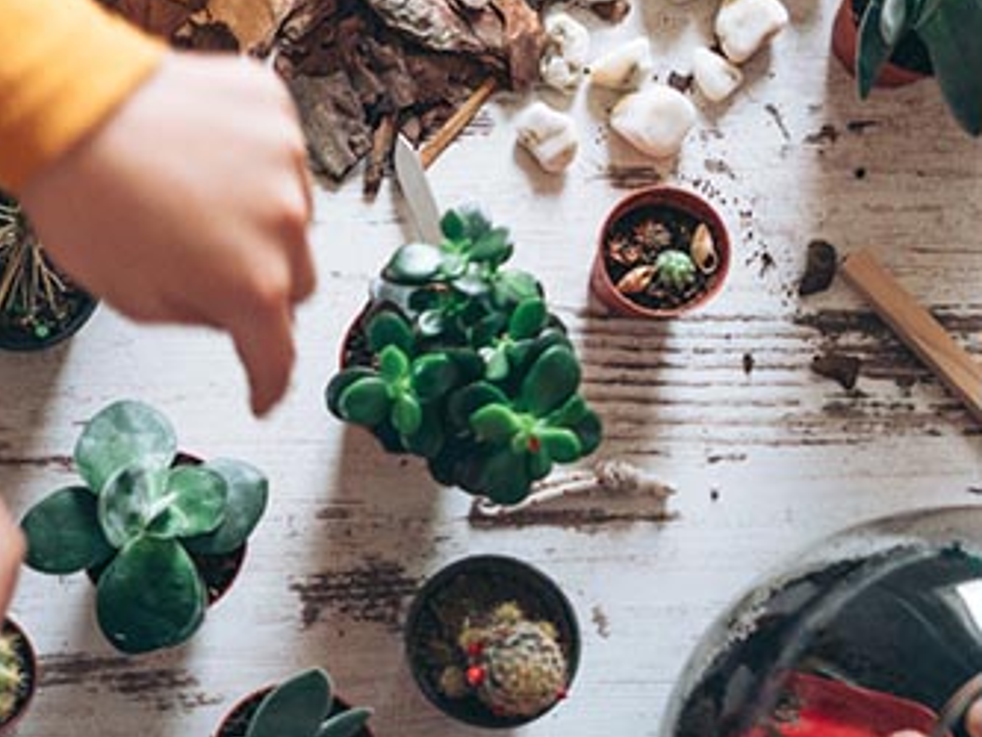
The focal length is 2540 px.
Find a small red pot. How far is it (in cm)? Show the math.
Pixel: (676, 204)
Endpoints: (603, 305), (709, 204)
Span in pixels = sqrt((709 - 603)^2 + (305 - 204)^2) = 146 px
Real span ≈ 5.6 cm
Depth = focal length * real span / span in pixels = 2540 * 5.6 / 146 = 97.4 cm
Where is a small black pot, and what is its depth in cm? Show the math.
Pixel: (482, 596)
Endpoints: (414, 679), (549, 579)
Span in pixels = sqrt((549 - 414)^2 + (679 - 579)^2) = 168 px
Real span ≈ 6.5 cm
Depth = focal length * real span / span in pixels = 2540 * 6.5 / 168 = 98.3 cm
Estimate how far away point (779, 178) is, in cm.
100.1
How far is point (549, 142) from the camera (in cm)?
99.0
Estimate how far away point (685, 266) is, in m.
0.976
